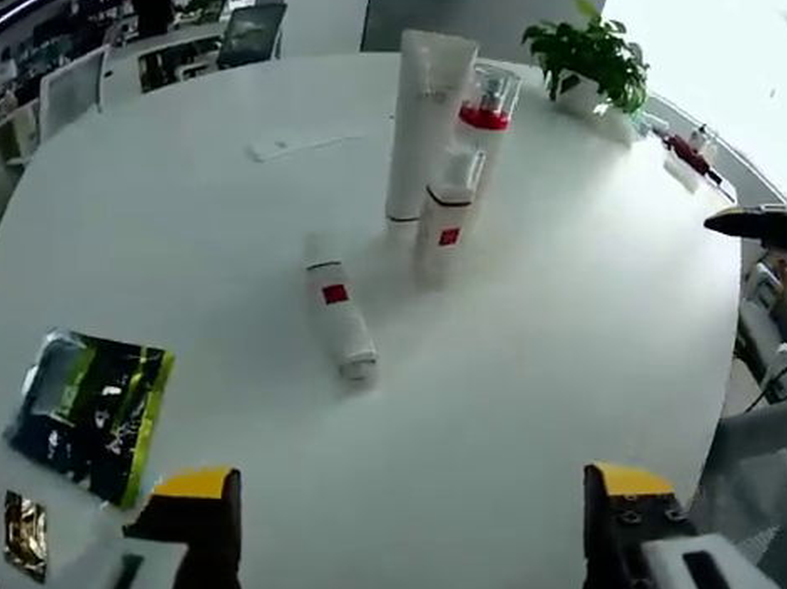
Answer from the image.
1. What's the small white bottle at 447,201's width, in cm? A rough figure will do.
3 cm
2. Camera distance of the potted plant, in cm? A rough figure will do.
68 cm
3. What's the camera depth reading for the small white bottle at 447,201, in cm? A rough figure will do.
23 cm
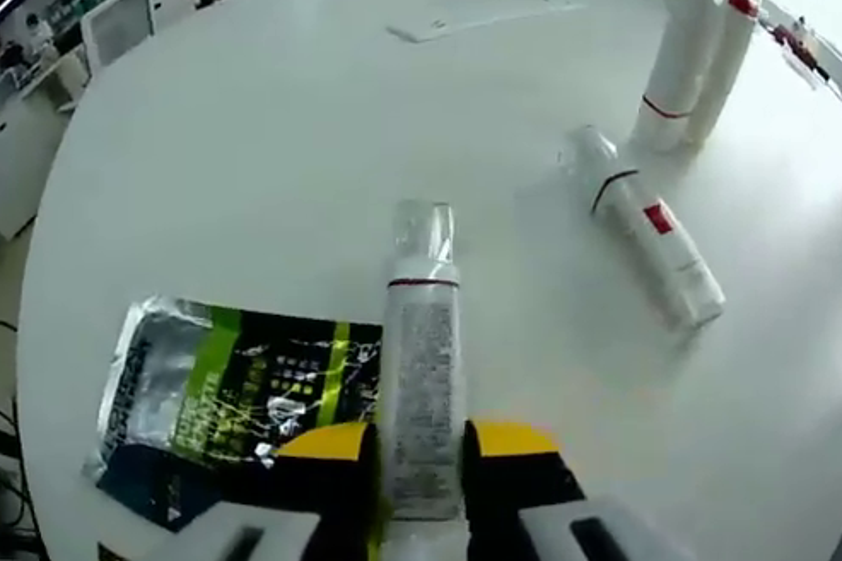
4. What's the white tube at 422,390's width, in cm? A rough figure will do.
3 cm
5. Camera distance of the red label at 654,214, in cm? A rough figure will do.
14 cm
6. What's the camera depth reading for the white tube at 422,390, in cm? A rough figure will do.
11 cm
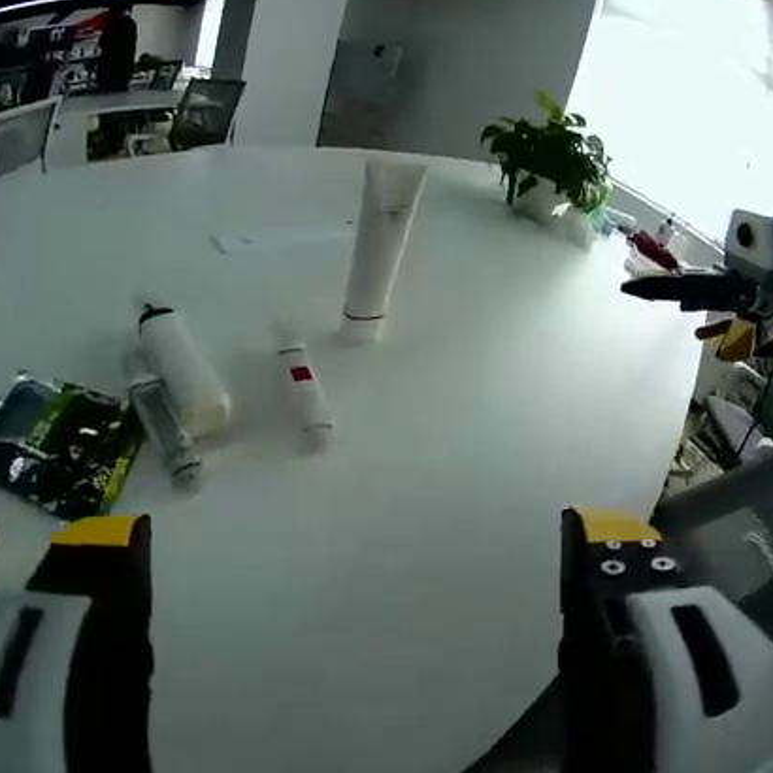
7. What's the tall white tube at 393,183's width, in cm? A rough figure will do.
4 cm
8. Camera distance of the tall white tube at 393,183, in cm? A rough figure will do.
32 cm
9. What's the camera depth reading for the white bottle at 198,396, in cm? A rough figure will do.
27 cm
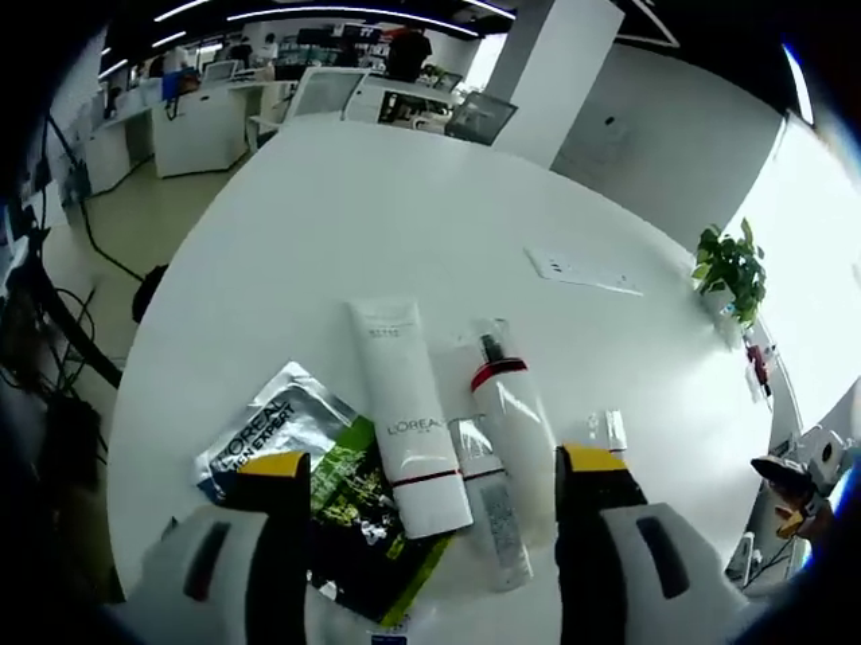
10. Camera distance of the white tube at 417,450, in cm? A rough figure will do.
15 cm
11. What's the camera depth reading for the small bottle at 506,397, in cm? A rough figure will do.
18 cm
